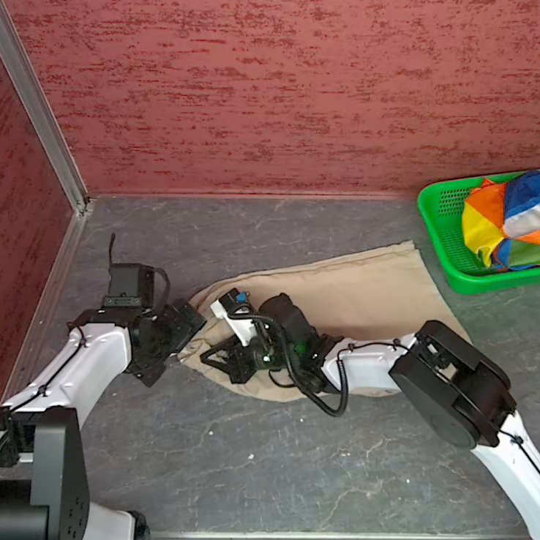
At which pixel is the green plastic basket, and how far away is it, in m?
(535, 229), 0.982 m
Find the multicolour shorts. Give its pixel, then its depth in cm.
(523, 222), 101.5 cm
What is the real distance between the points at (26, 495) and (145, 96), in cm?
80.9
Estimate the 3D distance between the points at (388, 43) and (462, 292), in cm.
49.9
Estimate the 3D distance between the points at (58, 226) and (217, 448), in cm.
65.2
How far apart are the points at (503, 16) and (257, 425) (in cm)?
82.8
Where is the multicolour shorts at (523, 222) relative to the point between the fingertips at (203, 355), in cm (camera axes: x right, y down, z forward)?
59.9, -24.0, 7.7
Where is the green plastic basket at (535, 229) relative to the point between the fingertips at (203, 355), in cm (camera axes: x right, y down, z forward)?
60.8, -22.4, 4.3
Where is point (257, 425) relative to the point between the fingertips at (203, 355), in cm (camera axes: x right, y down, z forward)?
10.1, 11.1, -4.2
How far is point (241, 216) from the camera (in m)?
1.206
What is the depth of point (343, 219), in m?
1.207
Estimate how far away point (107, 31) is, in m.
0.958
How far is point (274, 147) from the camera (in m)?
1.157
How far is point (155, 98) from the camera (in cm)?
106.3
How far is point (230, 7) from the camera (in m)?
0.918
